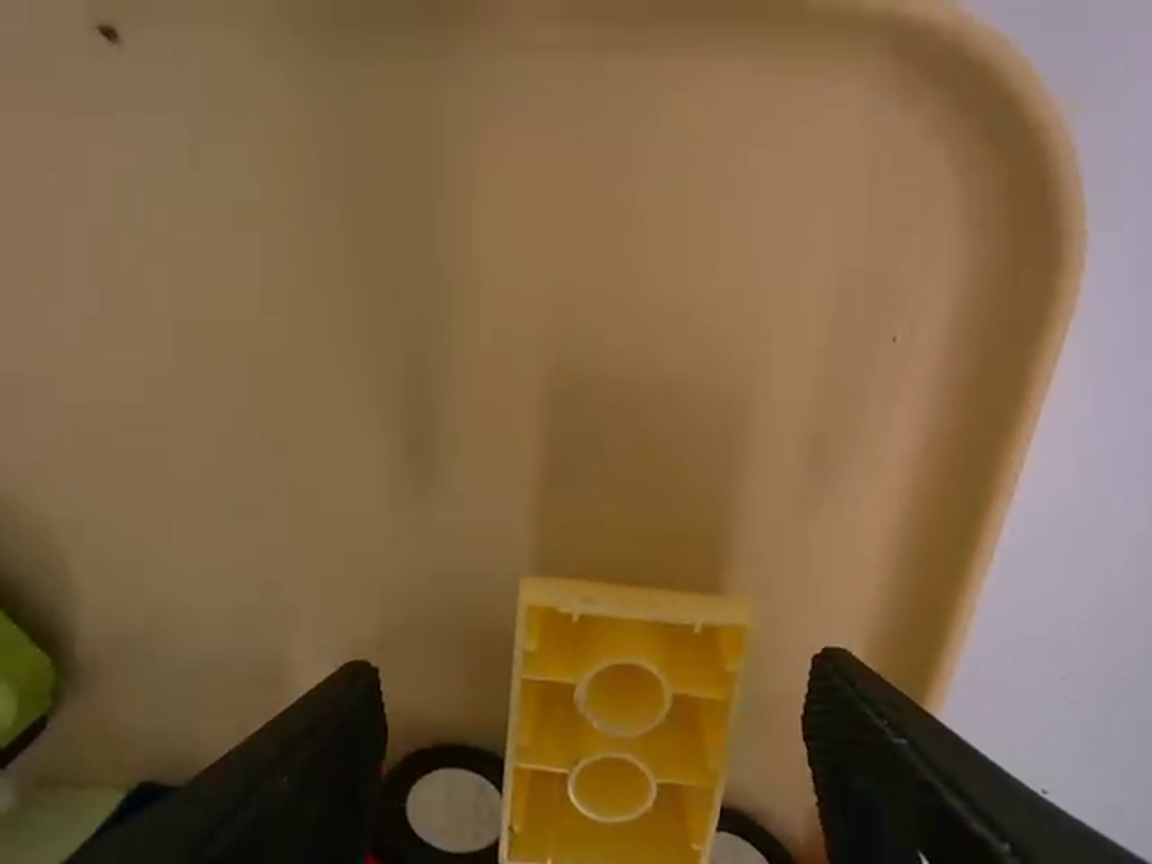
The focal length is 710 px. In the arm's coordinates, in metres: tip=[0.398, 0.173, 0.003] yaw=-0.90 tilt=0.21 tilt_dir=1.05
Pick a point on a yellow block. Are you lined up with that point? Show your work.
Yellow block: at (616, 740)
Going straight down, the gripper lands at: (596, 681)
Gap right in the picture: about 0.003 m
Gap up in the picture: about -0.010 m
Picture right, in the arm's axes = (cos(yaw), sin(yaw)) = (cos(-0.90), sin(-0.90)) = (0.622, -0.783)
Picture up, in the arm's axes = (-sin(yaw), cos(yaw)) = (0.783, 0.622)
Move = gap right * picture right + gap up * picture up = 0.003 * (0.622, -0.783) + (-0.010) * (0.783, 0.622) = (-0.006, -0.009) m
Goal = tip + move = (0.398, 0.173) + (-0.006, -0.009) = (0.392, 0.164) m
Distance to move = sqrt((-0.006)^2 + (-0.009)^2) = 0.011 m
Lined up (within 0.02 m)? 0.011 < 0.02, so yes
